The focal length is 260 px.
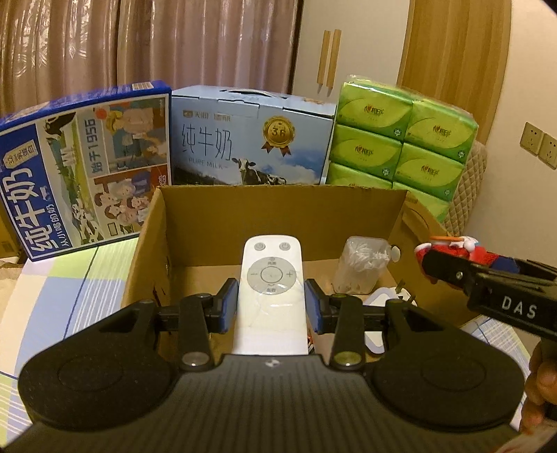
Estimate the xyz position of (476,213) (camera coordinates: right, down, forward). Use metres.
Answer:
(0.761, -0.029, 0.748)

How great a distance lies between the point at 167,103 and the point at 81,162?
137 millimetres

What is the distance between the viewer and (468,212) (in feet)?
2.34

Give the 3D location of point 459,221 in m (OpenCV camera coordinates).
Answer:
(0.642, 0.003, 0.724)

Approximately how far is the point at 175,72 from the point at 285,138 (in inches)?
41.83

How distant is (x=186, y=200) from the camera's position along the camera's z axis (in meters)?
0.28

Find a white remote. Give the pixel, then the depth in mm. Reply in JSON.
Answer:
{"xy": [271, 296], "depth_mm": 145}

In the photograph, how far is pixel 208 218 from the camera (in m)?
0.30

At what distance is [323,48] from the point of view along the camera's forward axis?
30.96 inches

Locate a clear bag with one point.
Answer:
[362,264]

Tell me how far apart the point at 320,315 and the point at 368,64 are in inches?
28.51

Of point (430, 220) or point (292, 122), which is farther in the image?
point (292, 122)

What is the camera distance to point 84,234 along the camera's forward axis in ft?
1.04

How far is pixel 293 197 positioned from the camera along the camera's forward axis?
0.992ft

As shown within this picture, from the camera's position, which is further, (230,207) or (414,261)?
(414,261)

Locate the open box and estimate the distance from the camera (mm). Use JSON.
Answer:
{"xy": [285, 216], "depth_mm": 318}

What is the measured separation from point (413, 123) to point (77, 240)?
581mm

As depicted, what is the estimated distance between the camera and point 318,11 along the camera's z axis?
0.80 m

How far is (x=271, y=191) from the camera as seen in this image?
292mm

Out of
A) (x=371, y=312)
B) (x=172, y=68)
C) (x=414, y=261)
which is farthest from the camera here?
(x=172, y=68)
